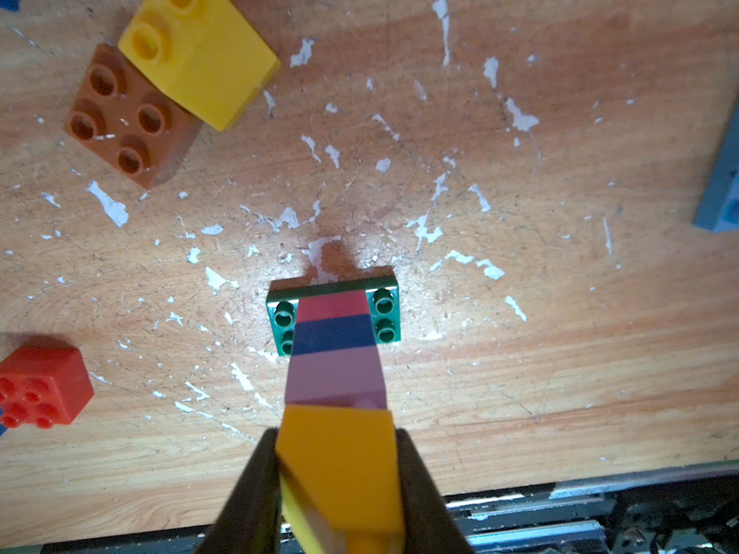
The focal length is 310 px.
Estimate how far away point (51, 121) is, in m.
0.12
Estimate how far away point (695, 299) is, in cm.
16.3
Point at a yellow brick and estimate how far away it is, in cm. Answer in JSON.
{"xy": [335, 447], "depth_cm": 7.8}
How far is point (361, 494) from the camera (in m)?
0.07
